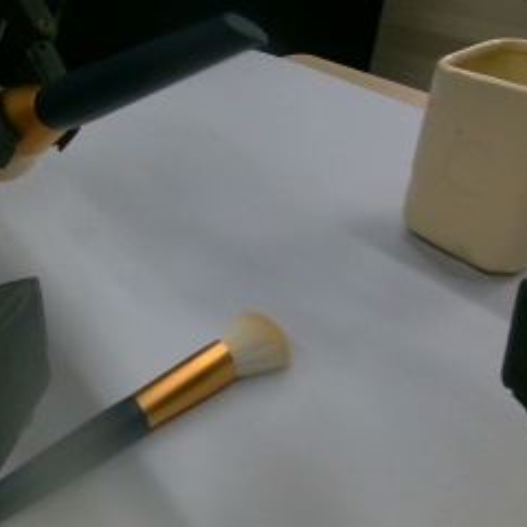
Would the dark handle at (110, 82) be in the half of this photo touching the neighbouring image if the neighbour went on the left?

Yes

Turn this picture through a half turn: is the dark handle then on the right or left of it?

Right

If this photo were converted to a disparity image with closer points shown lighter, which would be lighter, the gold ferrule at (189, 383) or the dark handle?

The dark handle

